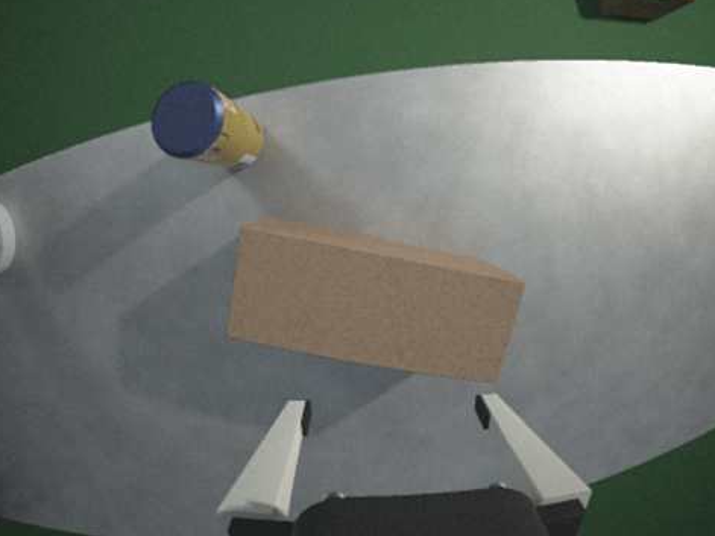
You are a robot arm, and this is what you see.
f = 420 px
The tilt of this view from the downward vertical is 10 deg.
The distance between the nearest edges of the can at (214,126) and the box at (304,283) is 5.3cm.
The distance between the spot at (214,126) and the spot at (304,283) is 12.2cm.
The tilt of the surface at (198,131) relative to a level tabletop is 0 deg.
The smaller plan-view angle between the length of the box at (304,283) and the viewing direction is 74 deg.
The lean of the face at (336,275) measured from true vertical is 90 deg.
